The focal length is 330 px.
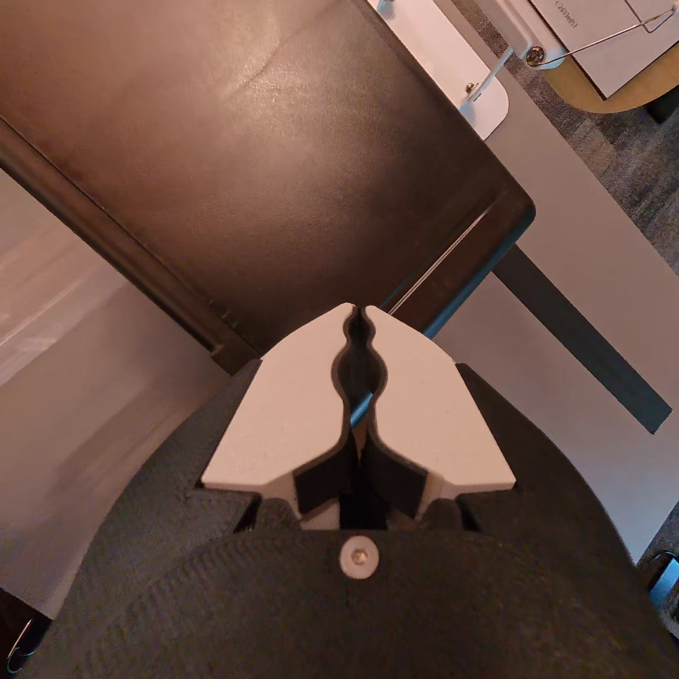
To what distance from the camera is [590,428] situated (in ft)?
1.346

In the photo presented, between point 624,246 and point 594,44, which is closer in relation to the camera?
point 594,44

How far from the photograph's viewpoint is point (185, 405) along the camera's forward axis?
344 mm

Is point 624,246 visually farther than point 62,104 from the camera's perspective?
Yes

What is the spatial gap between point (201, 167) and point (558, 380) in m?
0.446

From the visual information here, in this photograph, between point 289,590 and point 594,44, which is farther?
point 594,44

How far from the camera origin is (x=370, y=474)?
0.080 meters

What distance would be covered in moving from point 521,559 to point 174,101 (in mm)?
180

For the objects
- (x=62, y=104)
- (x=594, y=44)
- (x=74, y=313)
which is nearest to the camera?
(x=62, y=104)

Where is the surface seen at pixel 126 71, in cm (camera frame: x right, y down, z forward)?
(-8.2, -10.4, 13.0)

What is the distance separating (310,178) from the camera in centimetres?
14.2

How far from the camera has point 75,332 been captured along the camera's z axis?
329 mm

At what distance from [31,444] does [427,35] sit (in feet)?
1.924

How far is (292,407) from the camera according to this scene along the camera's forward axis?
3.23 inches

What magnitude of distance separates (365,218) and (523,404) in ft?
1.178

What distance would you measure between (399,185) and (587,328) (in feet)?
1.301

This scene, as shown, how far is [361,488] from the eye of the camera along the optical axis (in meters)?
0.366

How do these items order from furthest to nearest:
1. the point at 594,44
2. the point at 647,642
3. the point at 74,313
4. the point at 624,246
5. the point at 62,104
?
the point at 624,246 > the point at 74,313 > the point at 594,44 > the point at 62,104 > the point at 647,642

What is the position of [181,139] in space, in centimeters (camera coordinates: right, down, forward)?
(-6.3, -8.0, 13.4)

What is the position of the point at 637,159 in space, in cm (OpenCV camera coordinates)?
(118.6, -71.5, 120.7)

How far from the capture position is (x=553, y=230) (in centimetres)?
39.4

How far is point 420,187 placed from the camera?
14.8 centimetres

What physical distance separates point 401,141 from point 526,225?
2.98 inches
